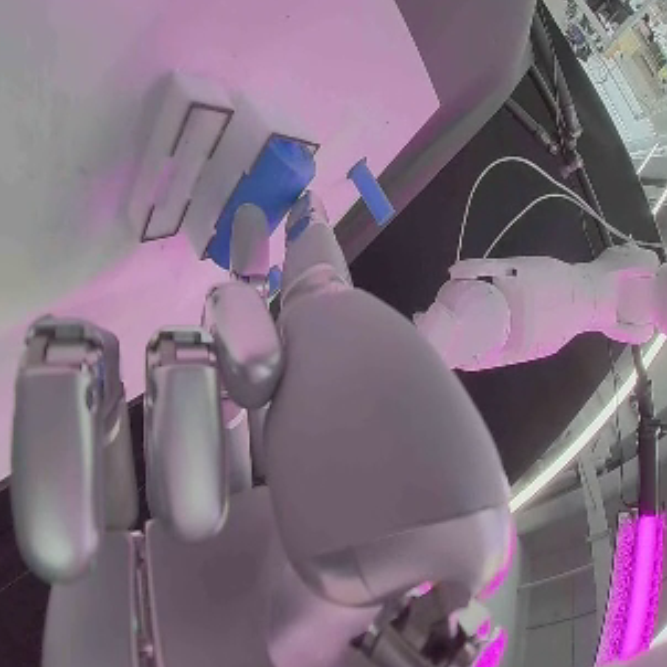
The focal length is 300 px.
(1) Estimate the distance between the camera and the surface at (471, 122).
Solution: about 0.437 meters
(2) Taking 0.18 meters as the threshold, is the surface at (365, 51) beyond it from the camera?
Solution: nope
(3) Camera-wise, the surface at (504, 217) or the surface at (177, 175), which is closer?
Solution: the surface at (177, 175)
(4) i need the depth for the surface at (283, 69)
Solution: about 0.096 meters
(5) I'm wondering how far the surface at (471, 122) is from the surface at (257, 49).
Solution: about 0.492 meters
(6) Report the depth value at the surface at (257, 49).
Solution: about 0.081 meters
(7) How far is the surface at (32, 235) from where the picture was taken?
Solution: about 0.065 meters
